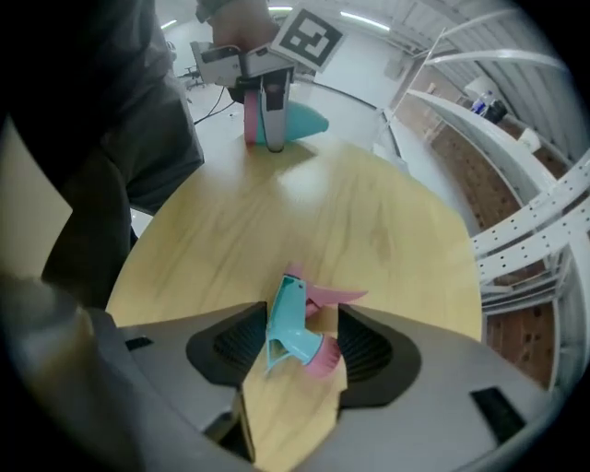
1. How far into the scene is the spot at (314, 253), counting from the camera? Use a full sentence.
The estimated depth of the spot at (314, 253) from the camera is 5.6 in.
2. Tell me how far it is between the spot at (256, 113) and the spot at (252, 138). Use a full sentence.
The estimated distance from the spot at (252, 138) to the spot at (256, 113) is 1.7 in.
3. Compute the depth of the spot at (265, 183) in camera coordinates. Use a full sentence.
The spot at (265, 183) appears at a camera distance of 6.8 in.
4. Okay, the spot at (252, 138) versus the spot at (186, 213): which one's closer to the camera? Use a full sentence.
Of the spot at (252, 138) and the spot at (186, 213), the shallower in depth is the spot at (186, 213).
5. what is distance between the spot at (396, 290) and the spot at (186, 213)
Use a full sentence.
The actual distance between the spot at (396, 290) and the spot at (186, 213) is close to 10.4 in.
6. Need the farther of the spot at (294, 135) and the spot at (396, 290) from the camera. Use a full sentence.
Seen from the camera, of the spot at (294, 135) and the spot at (396, 290) the further one is the spot at (294, 135).
